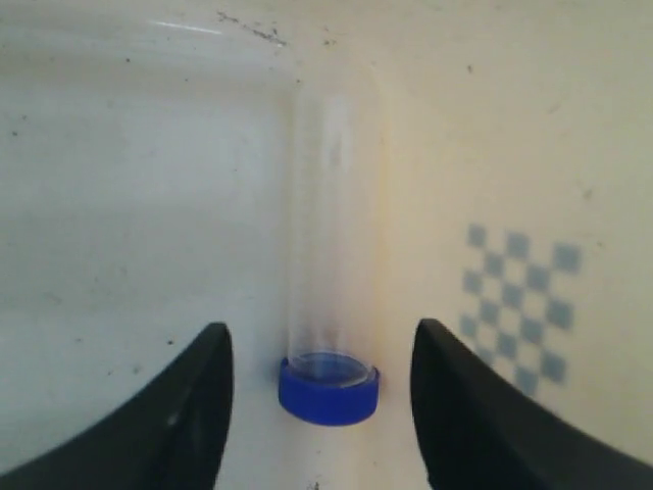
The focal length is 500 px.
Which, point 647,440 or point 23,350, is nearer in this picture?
point 647,440

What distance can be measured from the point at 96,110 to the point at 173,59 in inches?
1.09

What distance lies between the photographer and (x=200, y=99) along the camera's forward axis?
0.160m

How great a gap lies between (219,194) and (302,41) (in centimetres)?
5.8

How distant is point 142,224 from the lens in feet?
0.518

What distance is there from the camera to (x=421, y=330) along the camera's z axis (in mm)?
113

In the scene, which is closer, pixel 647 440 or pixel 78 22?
pixel 647 440

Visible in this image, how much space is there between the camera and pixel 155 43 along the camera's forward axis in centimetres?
15.2

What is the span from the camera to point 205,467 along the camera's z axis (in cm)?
9.3

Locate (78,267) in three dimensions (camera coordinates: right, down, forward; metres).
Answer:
(-0.074, 0.013, 0.152)

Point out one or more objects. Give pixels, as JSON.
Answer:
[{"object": "clear tube", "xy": [332, 204]}]

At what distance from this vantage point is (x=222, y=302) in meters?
0.172

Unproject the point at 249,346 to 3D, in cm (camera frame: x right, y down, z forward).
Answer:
(-2.7, 4.4, 17.8)

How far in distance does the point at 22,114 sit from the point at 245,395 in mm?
114

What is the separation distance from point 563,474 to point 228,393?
0.227 feet

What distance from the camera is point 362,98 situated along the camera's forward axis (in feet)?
0.597

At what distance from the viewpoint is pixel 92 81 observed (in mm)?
147
